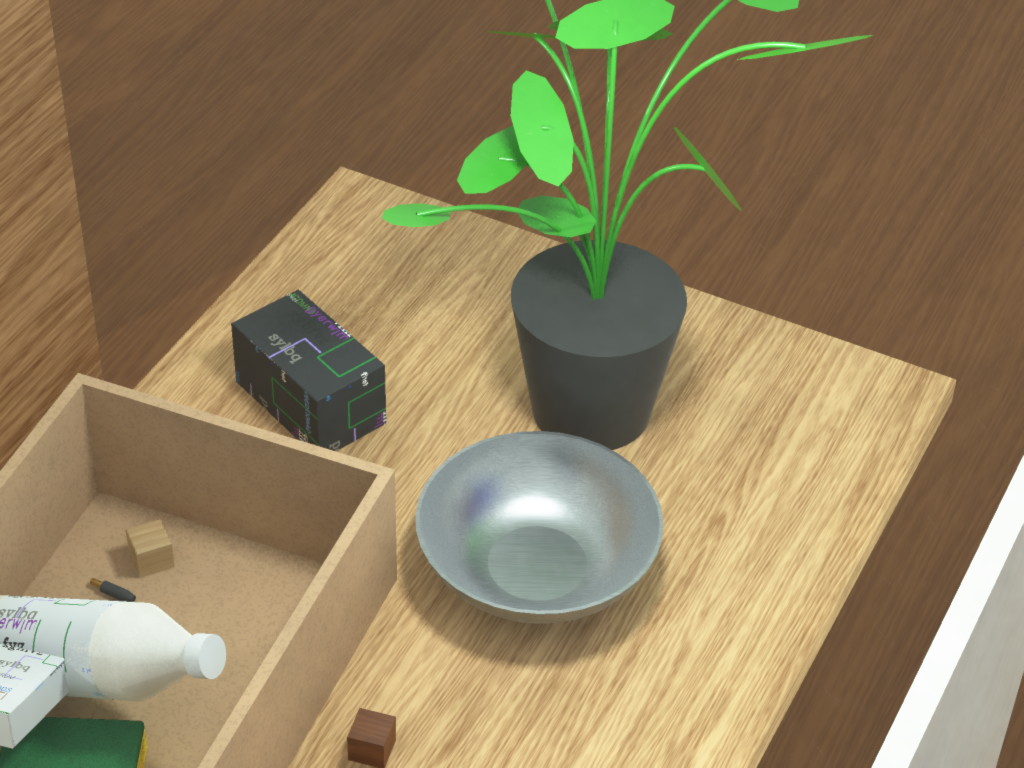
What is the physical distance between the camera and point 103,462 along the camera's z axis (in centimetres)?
171.1

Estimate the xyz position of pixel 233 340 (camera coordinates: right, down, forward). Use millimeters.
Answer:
(-226, -35, 1800)

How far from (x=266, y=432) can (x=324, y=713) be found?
209mm

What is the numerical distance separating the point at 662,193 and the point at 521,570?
1908 mm

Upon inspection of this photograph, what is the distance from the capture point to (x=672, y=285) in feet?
5.729

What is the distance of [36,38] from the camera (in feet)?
6.929

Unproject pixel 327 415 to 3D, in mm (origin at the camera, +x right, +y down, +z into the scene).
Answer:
(-145, 25, 1744)

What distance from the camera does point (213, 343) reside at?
73.55 inches

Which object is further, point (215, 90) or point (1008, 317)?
point (215, 90)

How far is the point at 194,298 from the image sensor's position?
3.321m

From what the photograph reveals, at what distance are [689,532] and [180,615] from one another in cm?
39.6

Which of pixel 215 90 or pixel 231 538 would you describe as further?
pixel 215 90

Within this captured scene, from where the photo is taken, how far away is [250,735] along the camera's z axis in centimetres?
145.8

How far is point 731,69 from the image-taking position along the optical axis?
377.4 centimetres

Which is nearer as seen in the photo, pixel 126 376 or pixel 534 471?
pixel 534 471

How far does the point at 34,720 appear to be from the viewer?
148.5cm

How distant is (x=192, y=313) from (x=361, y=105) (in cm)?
56.8
